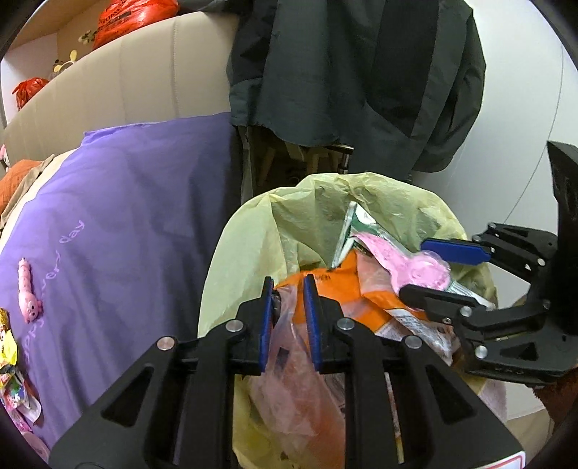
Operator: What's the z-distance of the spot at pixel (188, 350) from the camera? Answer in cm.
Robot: 6.6 cm.
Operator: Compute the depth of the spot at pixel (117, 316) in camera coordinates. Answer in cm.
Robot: 14.8 cm.
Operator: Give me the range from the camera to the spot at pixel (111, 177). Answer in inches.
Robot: 11.8 in.
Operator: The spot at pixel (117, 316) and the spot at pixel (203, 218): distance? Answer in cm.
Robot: 15.0 cm.
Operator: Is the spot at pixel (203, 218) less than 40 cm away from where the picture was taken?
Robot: Yes.
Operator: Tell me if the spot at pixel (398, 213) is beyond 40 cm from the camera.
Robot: No.
